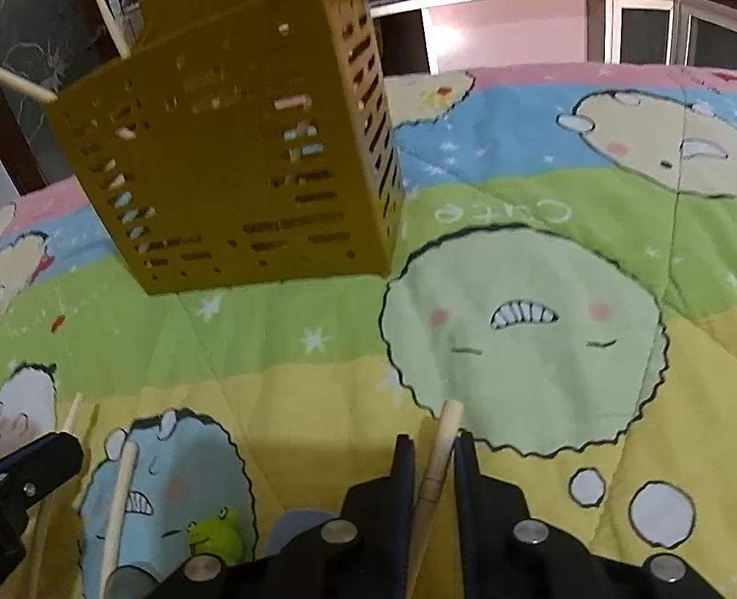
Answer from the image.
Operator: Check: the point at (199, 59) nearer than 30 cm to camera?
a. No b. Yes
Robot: b
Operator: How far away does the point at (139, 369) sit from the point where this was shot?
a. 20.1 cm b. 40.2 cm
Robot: a
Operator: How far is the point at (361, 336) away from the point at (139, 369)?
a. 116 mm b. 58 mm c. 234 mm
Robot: a
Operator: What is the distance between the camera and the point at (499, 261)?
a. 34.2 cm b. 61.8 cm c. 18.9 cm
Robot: c
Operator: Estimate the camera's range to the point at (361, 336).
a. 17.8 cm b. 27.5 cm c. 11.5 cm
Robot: a
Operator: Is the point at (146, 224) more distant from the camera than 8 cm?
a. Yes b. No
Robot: a
